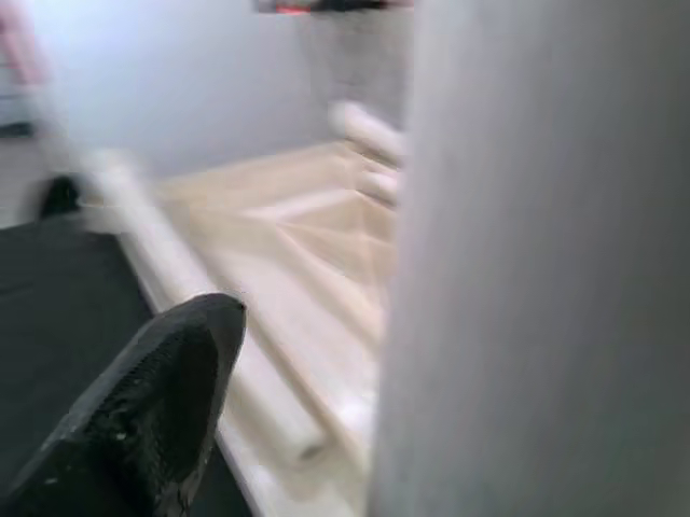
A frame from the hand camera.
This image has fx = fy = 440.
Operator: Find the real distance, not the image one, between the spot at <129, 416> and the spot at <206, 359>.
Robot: 19 millimeters.
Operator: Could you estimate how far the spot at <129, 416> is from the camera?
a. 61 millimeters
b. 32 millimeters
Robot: a. 61 millimeters
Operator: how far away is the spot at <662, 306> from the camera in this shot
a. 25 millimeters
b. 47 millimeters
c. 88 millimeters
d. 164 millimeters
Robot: c. 88 millimeters
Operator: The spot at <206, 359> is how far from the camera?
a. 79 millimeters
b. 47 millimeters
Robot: a. 79 millimeters
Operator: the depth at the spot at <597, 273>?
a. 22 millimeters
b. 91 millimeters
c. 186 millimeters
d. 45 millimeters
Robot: b. 91 millimeters
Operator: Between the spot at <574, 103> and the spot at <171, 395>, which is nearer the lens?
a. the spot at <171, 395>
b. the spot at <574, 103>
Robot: a. the spot at <171, 395>
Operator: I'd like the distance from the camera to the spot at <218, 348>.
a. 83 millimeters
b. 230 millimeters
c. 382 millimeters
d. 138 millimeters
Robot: a. 83 millimeters
